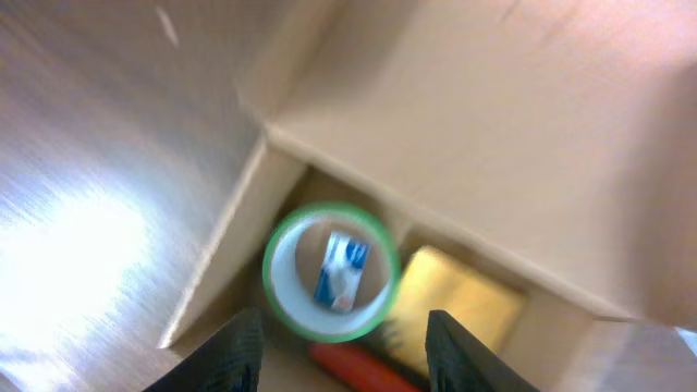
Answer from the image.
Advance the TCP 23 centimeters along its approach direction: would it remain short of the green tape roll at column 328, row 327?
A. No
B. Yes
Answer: A. No
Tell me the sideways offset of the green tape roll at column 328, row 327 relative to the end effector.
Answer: left: 1.2 centimeters
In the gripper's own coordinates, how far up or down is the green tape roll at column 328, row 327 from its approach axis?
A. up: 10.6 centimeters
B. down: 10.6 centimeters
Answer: B. down: 10.6 centimeters
